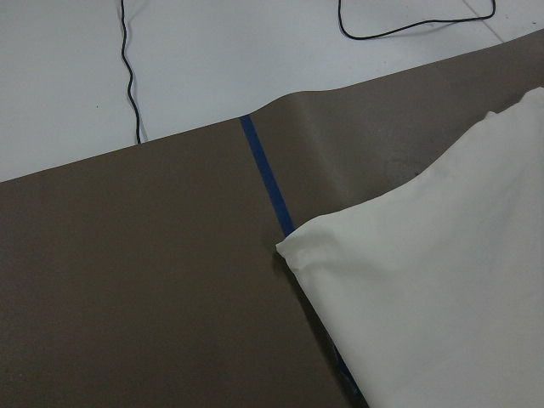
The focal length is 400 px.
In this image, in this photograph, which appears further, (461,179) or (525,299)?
(461,179)

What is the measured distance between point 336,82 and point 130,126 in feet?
0.92

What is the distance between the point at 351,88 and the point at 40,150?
0.39 meters

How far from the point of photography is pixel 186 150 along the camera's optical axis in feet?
1.19

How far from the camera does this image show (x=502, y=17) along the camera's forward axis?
59.4 cm

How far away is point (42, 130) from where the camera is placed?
515 millimetres

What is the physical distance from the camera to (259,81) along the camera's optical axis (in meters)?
0.55

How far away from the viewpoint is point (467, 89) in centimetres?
38.3

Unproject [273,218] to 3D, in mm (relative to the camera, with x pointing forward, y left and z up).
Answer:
(323, -1, -10)

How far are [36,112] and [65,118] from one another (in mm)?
46

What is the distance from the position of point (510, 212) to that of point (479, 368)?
0.421 feet

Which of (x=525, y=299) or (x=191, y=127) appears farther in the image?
(x=191, y=127)

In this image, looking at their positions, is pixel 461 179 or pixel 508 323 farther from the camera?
pixel 461 179

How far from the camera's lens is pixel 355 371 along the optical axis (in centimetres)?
26.3

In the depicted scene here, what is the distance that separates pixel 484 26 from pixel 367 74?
0.676 feet

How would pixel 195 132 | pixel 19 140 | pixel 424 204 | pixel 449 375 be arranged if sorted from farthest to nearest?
1. pixel 19 140
2. pixel 195 132
3. pixel 424 204
4. pixel 449 375

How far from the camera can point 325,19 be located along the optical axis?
606 mm

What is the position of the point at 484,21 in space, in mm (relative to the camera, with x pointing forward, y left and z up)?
(590, -319, 277)

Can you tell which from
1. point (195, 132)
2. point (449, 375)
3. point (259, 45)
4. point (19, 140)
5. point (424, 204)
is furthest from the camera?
point (259, 45)

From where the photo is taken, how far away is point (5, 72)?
0.57 m

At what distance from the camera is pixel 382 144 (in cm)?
35.5

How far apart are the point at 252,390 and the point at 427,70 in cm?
33.8

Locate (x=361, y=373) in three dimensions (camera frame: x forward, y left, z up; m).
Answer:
(0.262, -0.059, -0.111)
